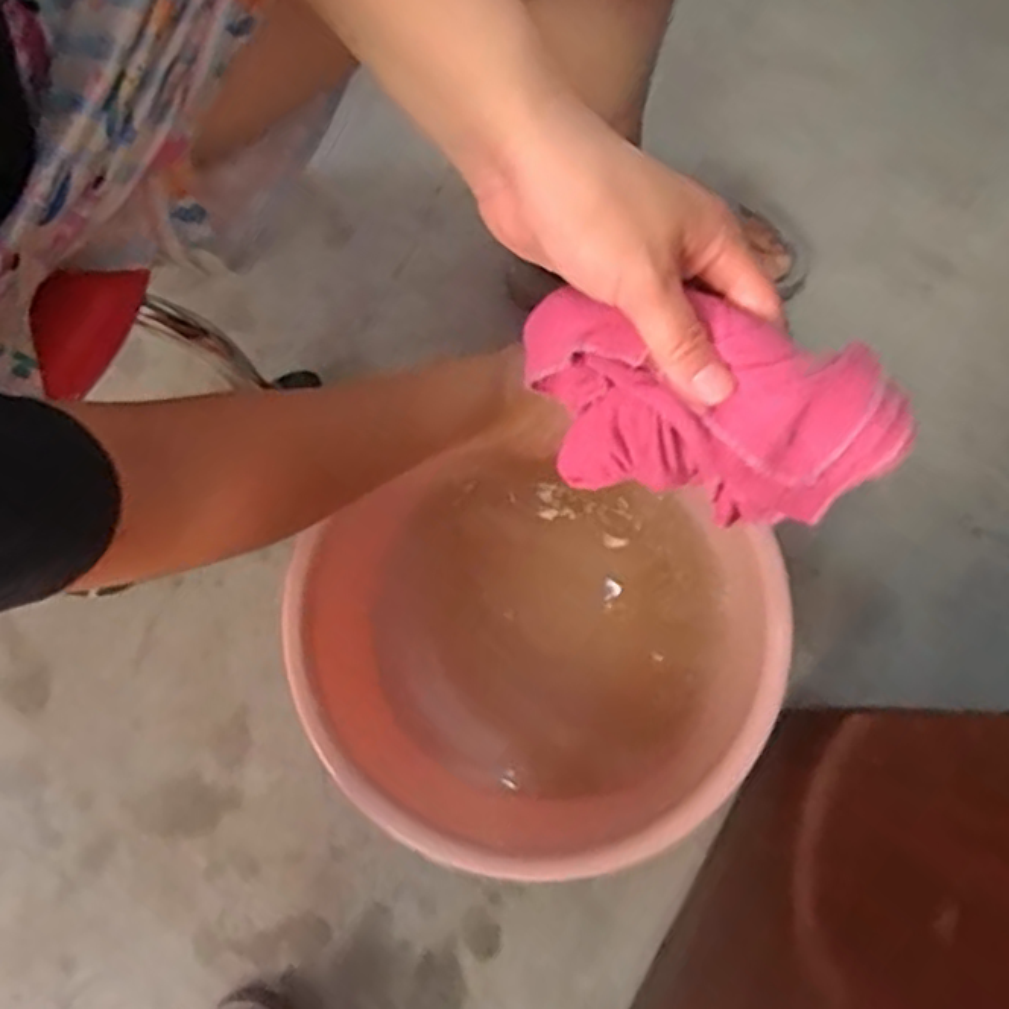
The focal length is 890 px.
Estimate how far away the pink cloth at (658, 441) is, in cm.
36.5
